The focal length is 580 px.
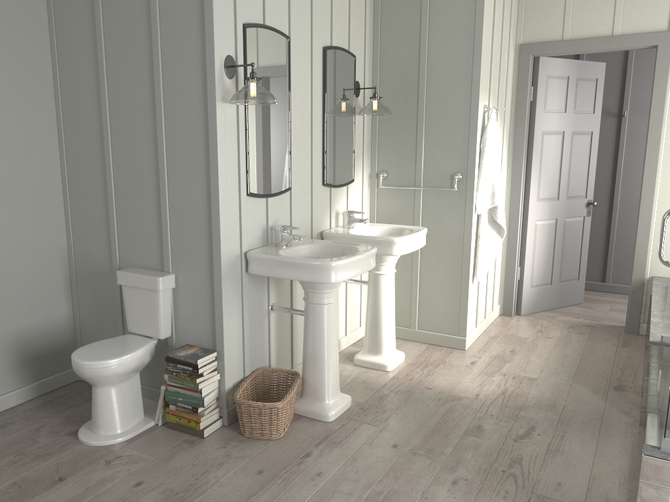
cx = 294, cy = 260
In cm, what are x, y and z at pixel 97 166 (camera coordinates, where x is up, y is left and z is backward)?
(52, 110, -322)

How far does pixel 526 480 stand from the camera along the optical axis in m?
2.52

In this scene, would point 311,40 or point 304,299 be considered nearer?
point 304,299

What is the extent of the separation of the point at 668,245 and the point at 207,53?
142 inches

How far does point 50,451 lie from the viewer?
2776mm

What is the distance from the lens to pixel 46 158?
10.8ft

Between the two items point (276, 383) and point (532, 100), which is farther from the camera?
point (532, 100)

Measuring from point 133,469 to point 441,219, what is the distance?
258 cm

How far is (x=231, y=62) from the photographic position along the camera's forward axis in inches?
109

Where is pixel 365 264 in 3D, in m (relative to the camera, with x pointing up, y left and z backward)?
(-0.02, -0.37, -2.98)

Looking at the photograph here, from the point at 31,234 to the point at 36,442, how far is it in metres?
1.14

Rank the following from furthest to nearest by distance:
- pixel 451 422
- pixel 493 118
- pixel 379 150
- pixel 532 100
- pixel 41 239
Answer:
pixel 532 100, pixel 379 150, pixel 493 118, pixel 41 239, pixel 451 422

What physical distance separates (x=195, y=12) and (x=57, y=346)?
2.09 meters

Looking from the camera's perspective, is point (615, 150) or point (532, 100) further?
point (615, 150)

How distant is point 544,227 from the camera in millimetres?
4853

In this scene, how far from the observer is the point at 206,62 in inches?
106

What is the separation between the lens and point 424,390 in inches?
135

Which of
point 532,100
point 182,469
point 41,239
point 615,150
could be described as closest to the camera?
point 182,469

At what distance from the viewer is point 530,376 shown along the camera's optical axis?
11.9ft

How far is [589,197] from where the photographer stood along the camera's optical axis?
5.07 meters

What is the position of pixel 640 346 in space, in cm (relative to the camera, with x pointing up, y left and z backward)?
(-62, -250, -417)

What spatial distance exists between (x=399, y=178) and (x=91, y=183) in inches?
82.7

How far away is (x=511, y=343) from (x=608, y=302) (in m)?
1.70
